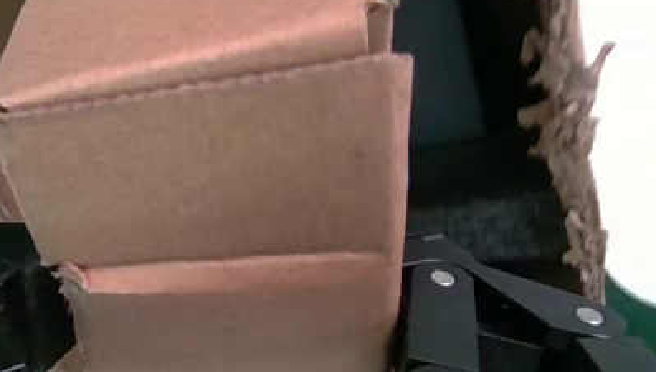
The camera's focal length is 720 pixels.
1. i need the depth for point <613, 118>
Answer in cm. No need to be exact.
50 cm
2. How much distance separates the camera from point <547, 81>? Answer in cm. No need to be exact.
28 cm
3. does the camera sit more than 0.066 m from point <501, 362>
yes
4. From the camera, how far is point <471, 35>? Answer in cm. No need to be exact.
51 cm
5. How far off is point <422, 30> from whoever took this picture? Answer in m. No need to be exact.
0.51 m
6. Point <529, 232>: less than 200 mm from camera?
no
